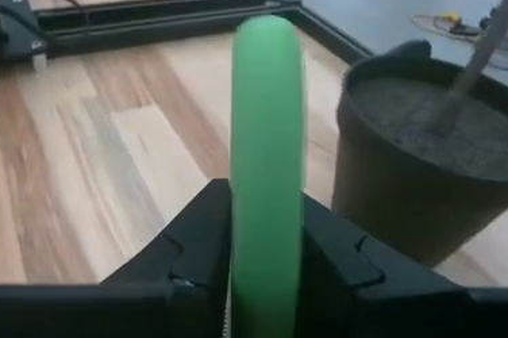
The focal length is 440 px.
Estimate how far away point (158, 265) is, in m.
0.064
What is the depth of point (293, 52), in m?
0.073
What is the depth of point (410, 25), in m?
2.891
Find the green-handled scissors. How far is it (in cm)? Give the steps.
Location: (264, 118)
Opposite edges: (230, 187), (302, 188)
Apparent size = sqrt((302 - 230)**2 + (188 - 187)**2) = 72 px
Real size ~ 1.2 cm
Depth = focal length * real size / apparent size = 440 * 1.2 / 72 = 7.3 cm
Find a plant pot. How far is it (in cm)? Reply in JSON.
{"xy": [445, 157], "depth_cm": 23.1}
